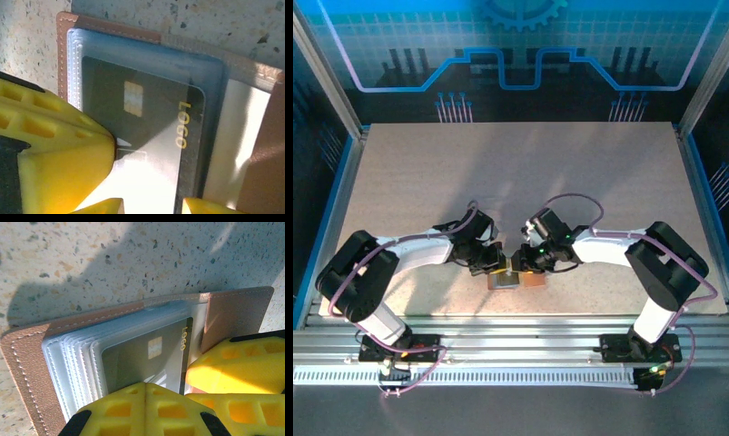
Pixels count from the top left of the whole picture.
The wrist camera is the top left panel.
[INFO] range to the grey card at pixel 134,126 (millimetres): 101
[INFO] the grey card at pixel 134,126 L-R distance from jaws (millimetres; use signs: + is right): -7
[INFO] wrist image vertical delta from the gripper axis to the grey card at pixel 134,126 (millimetres; positive means up): 21
